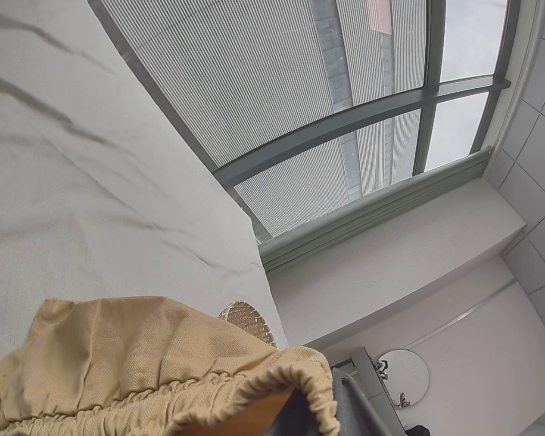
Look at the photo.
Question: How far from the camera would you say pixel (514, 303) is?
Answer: ~1543 millimetres

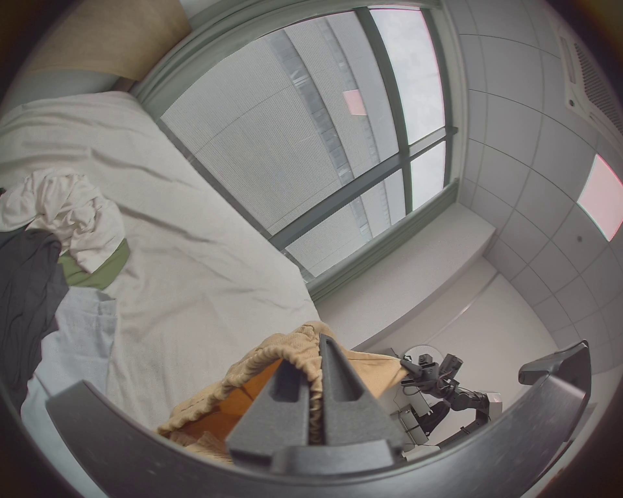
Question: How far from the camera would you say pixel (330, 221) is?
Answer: ~1633 millimetres

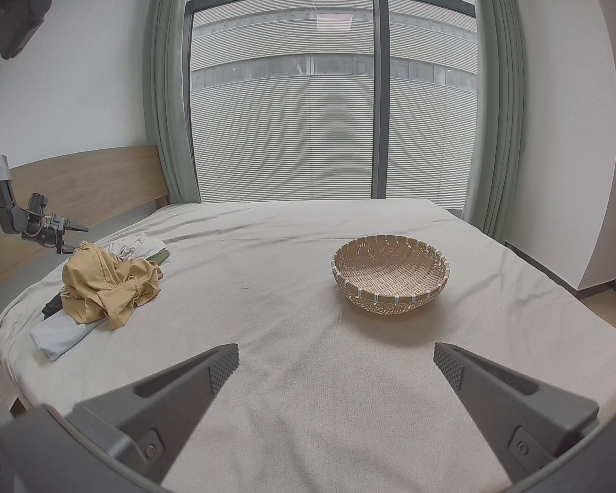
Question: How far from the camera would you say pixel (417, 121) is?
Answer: ~1191 millimetres

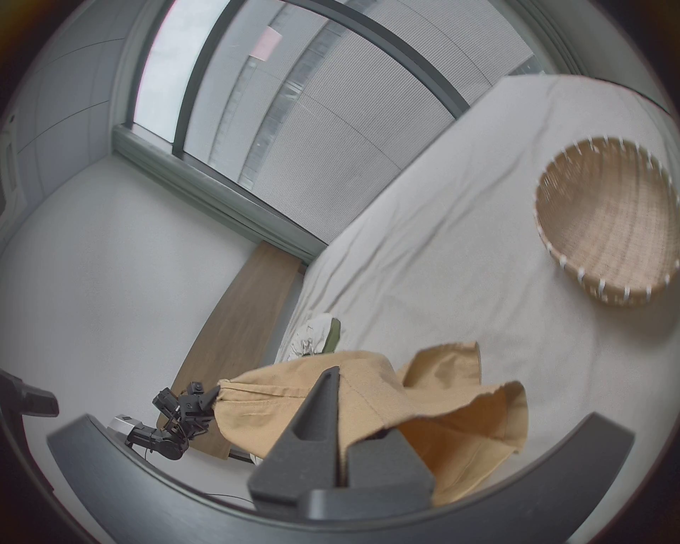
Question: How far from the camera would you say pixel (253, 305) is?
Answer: ~1155 millimetres

